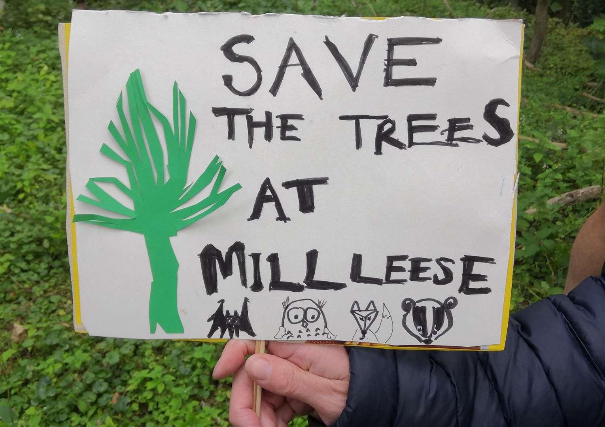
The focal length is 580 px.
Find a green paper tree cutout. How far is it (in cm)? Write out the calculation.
Position in the image: (157, 191)
Opposite edges: (137, 69), (167, 333)
Span in pixels = sqrt((167 - 137)^2 + (333 - 69)^2) = 266 px
Physical span ≈ 18.5 cm
Depth = focal length * physical span / span in pixels = 580 * 18.5 / 266 = 40.3 cm
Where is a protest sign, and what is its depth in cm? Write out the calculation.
Position in the image: (292, 177)
Opposite edges: (70, 166), (513, 188)
Span in pixels = sqrt((513 - 70)^2 + (188 - 166)^2) = 444 px
Physical span ≈ 31.1 cm
Depth = focal length * physical span / span in pixels = 580 * 31.1 / 444 = 40.6 cm
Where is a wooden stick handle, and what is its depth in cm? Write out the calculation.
Position in the image: (255, 386)
Opposite edges: (256, 415), (259, 340)
Span in pixels = sqrt((259 - 256)^2 + (415 - 340)^2) = 75 px
Physical span ≈ 5.5 cm
Depth = focal length * physical span / span in pixels = 580 * 5.5 / 75 = 42.5 cm
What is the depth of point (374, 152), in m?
0.404
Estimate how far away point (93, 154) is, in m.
0.403
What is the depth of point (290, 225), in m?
0.409
